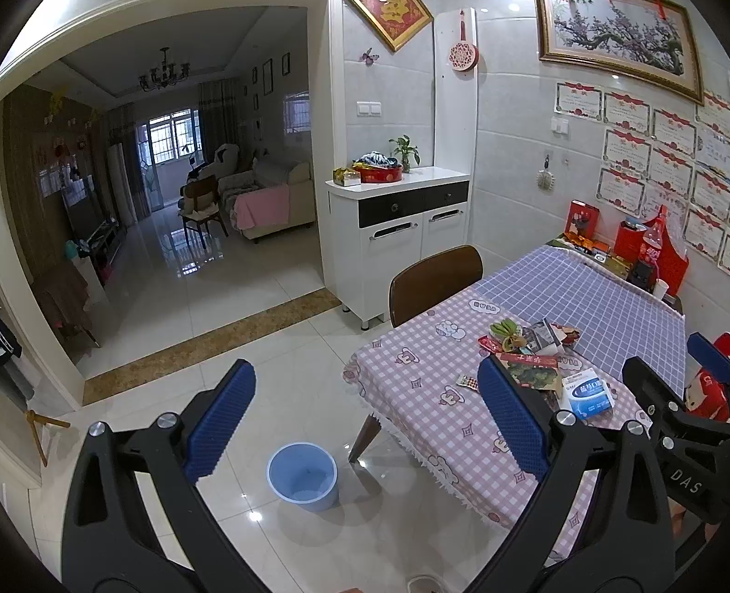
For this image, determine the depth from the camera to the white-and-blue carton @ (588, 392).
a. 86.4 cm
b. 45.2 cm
b

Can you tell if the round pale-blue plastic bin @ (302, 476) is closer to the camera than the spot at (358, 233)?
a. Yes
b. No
a

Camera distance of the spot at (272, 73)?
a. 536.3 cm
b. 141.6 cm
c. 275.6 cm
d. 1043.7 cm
c

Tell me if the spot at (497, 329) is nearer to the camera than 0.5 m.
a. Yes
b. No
b

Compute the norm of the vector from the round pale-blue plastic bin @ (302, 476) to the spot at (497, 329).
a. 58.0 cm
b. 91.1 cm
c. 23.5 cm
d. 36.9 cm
b

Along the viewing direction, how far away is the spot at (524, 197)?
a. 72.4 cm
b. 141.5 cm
b

